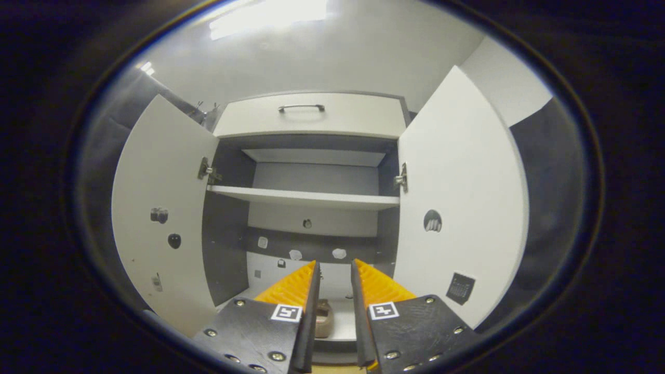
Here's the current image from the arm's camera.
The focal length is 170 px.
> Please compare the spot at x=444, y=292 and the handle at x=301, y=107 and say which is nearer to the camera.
The spot at x=444, y=292.
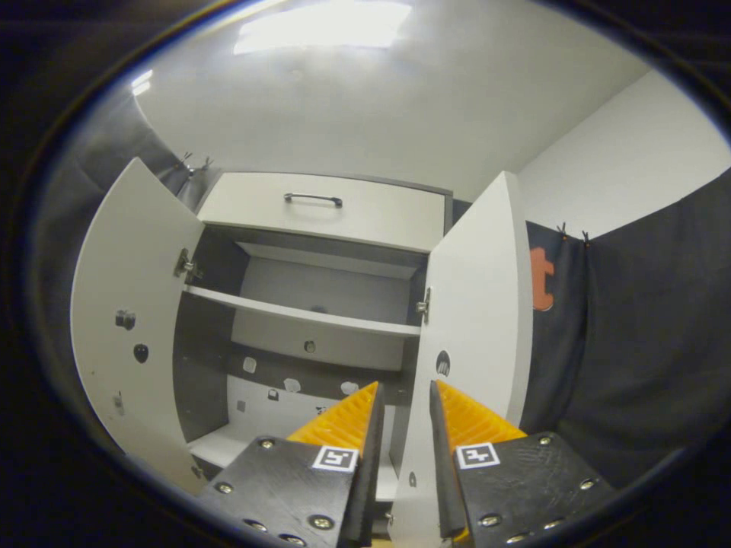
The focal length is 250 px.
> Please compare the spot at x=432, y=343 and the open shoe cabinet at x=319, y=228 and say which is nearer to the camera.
The spot at x=432, y=343.
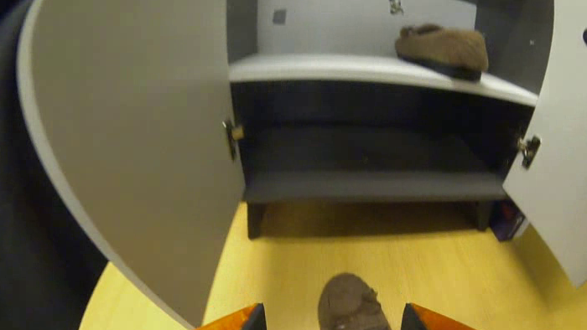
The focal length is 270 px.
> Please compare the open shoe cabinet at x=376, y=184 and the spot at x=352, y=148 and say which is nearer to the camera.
The open shoe cabinet at x=376, y=184.
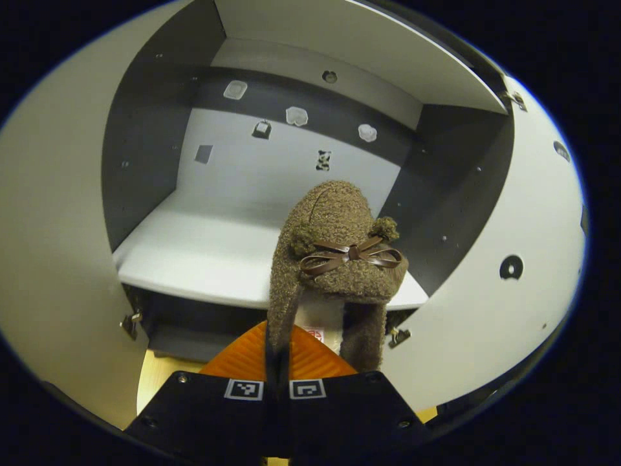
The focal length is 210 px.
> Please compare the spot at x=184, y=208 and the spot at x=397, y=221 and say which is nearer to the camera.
The spot at x=184, y=208.
